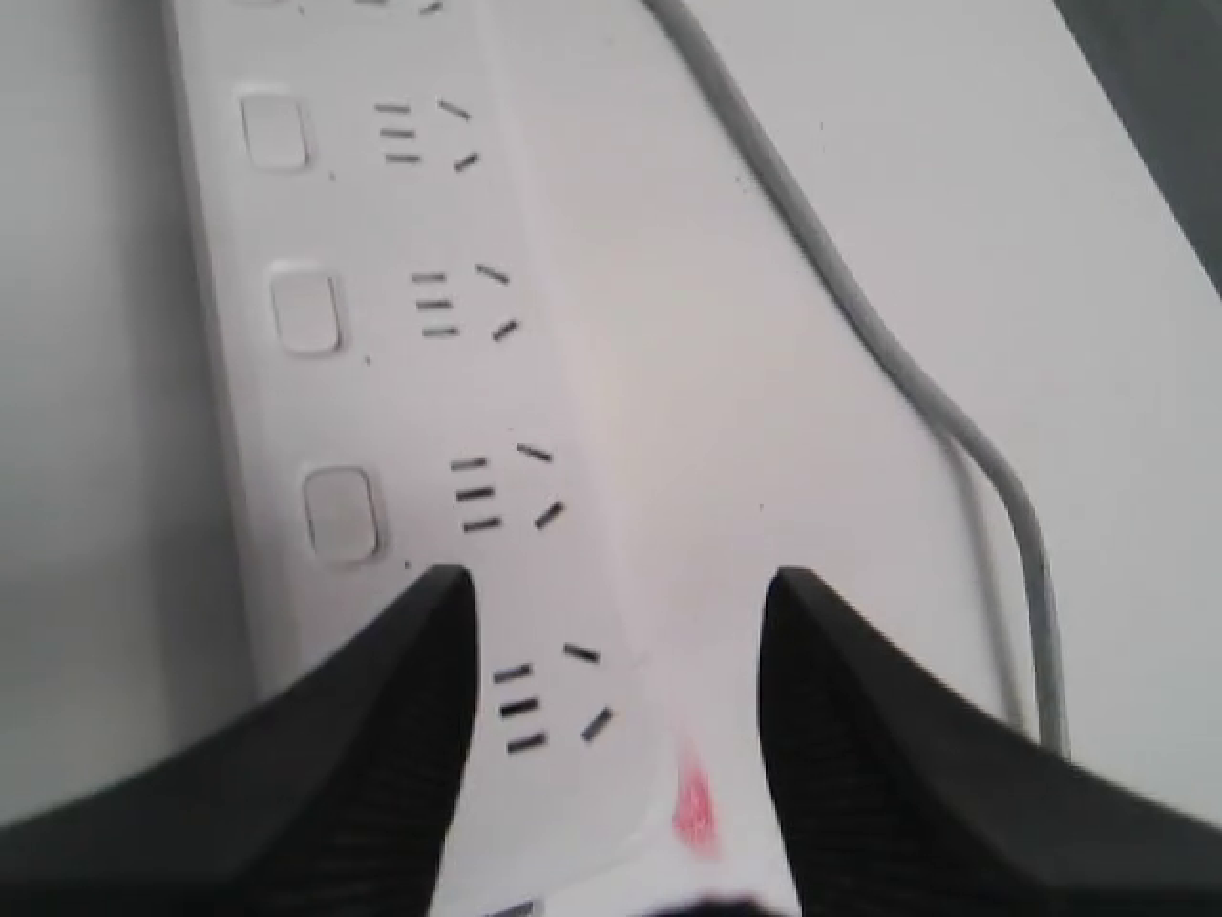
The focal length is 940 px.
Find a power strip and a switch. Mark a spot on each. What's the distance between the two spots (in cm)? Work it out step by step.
Power strip: pixel (401, 428), depth ≈ 18.6 cm
Switch: pixel (337, 491), depth ≈ 17.7 cm
Difference across the image ≈ 1.5 cm
Depth difference = 18.6 − 17.7 = 0.9 cm
Total distance = √(difference across the image² + depth difference²) = √(1.5² + 0.9²) = 1.7 cm
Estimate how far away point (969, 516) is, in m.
0.278
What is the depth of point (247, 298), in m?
0.183
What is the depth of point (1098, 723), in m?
0.272
